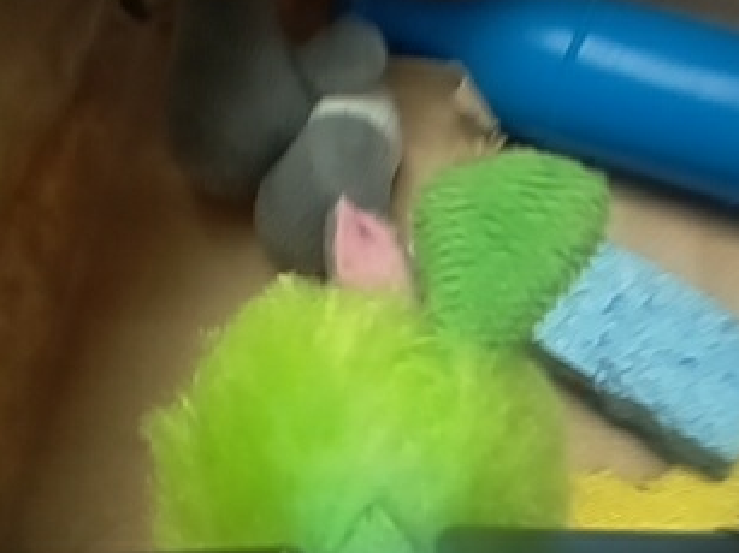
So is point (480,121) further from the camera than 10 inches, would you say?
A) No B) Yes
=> A) No
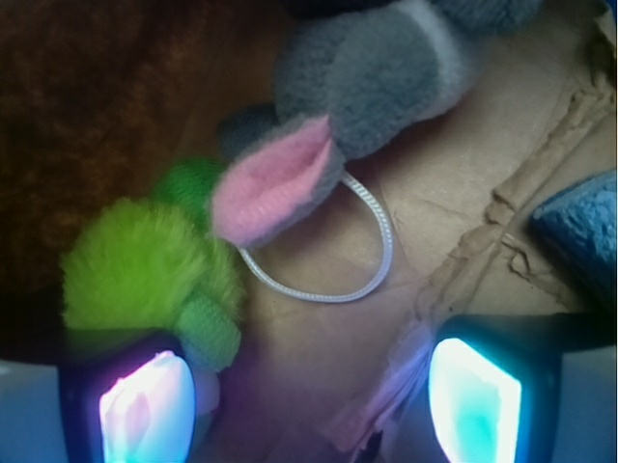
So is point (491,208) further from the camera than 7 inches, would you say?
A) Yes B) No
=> B) No
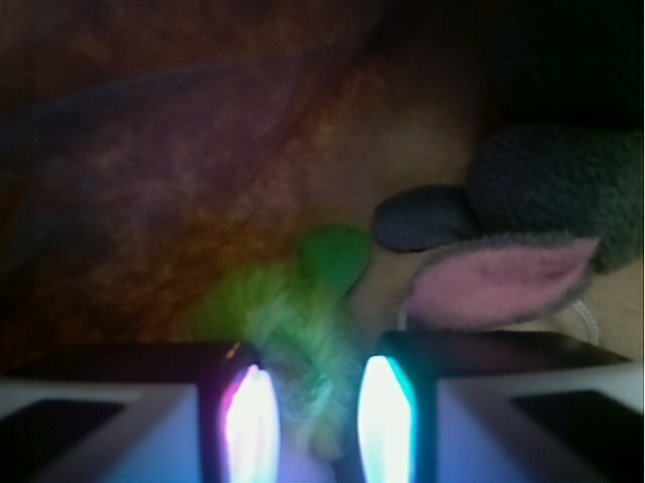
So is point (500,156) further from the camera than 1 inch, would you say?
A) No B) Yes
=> B) Yes
